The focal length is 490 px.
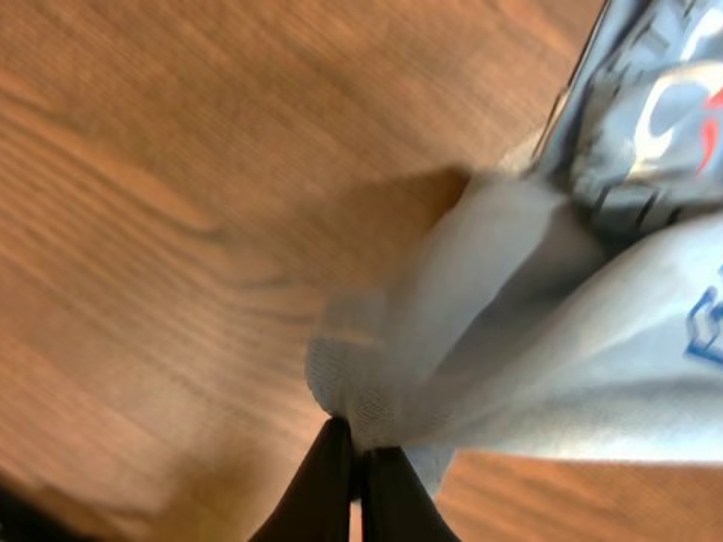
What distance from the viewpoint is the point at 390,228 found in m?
0.230

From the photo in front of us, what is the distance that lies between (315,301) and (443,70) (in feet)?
0.397

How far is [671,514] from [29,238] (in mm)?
359

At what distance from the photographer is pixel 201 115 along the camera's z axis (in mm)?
223

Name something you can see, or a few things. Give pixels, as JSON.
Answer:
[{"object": "shirt", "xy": [600, 347]}]

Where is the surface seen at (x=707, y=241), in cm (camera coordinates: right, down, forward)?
(14.6, -1.2, 20.5)

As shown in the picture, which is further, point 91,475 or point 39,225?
point 91,475

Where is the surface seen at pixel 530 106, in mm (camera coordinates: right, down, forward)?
(74, -72, 214)

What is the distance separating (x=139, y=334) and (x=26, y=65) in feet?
0.448

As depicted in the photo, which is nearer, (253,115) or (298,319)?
(253,115)

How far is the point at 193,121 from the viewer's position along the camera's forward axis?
0.224m

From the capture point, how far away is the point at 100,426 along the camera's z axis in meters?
0.263

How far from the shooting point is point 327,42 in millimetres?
213

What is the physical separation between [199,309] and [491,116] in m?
0.166

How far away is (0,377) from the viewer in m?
0.260

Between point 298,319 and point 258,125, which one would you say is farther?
point 298,319

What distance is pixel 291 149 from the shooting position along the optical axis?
22.4 centimetres

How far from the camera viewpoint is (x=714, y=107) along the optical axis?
205mm
